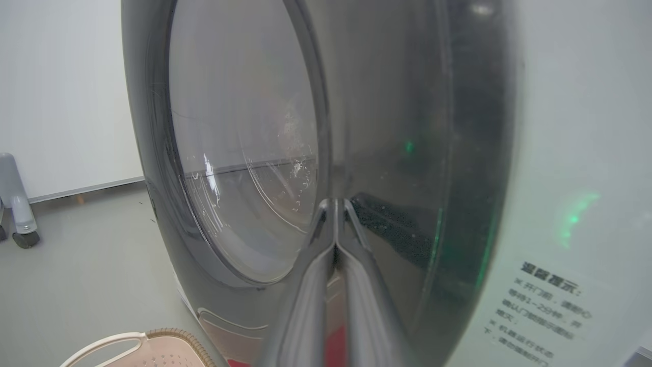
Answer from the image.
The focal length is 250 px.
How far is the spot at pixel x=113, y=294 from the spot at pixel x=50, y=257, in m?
roughly 0.278 m
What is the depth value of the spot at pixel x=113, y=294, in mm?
The spot at pixel x=113, y=294 sits about 608 mm away.
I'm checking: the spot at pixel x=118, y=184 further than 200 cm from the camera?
No
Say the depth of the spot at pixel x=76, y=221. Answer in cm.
I'd say 86.1 cm.
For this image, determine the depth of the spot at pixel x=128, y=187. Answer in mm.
1005 mm, roughly.
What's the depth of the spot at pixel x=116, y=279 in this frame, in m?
About 0.656 m from the camera.
